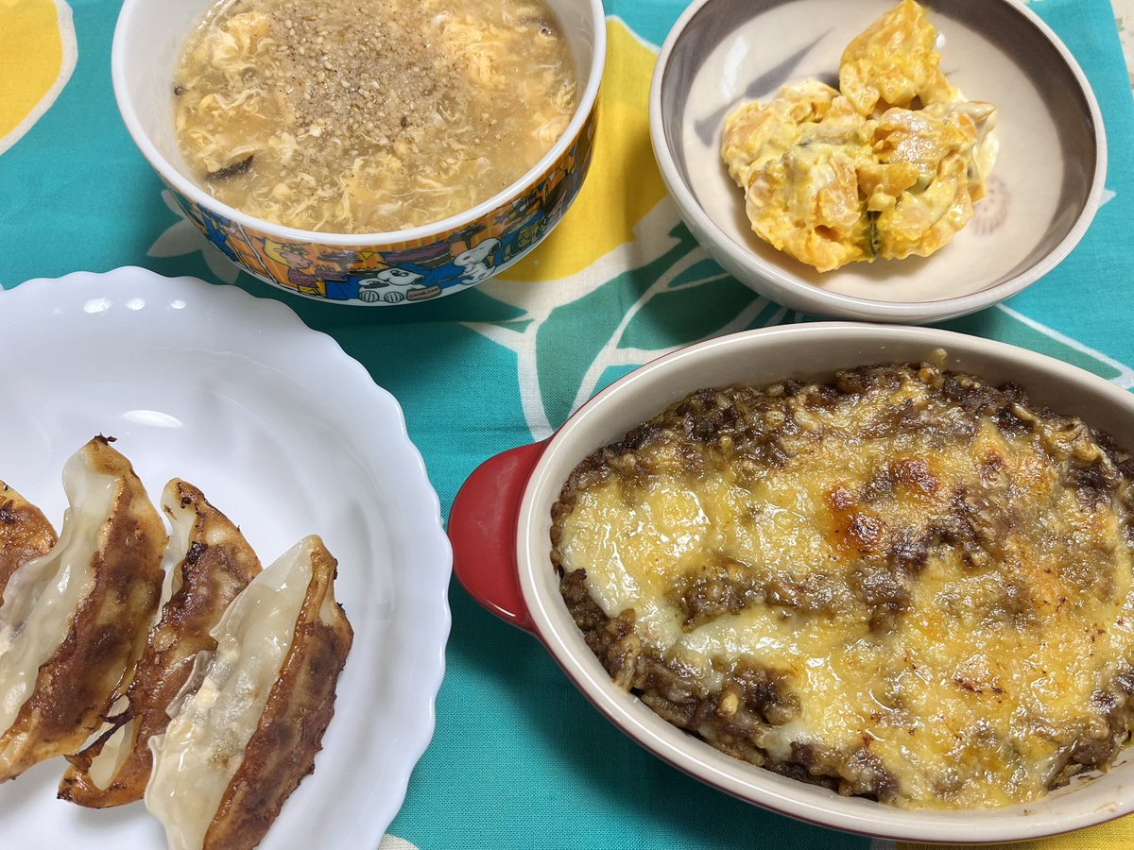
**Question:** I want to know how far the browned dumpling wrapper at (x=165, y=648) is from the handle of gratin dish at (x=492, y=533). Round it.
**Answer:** About 9 centimeters

